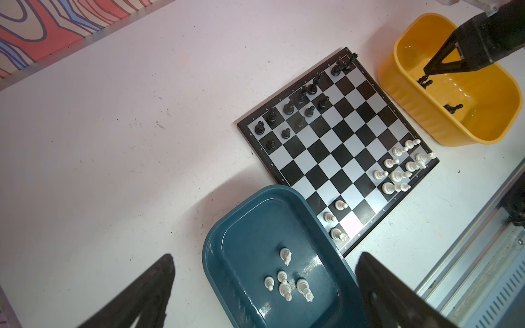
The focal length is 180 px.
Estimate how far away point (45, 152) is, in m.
0.313
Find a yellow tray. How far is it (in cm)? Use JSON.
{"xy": [474, 84], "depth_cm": 38.7}
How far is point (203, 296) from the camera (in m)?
0.294
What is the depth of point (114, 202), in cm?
30.7
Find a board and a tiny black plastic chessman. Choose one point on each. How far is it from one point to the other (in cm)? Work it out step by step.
Board: pixel (332, 153), depth ≈ 33.9 cm
Tiny black plastic chessman: pixel (312, 88), depth ≈ 34.1 cm
Difference in the image plane ≈ 11.9 cm
Depth difference = 34.1 − 33.9 = 0.2 cm
Straight-line distance = √(difference in the image plane² + depth difference²) = √(11.9² + 0.2²) = 11.9 cm
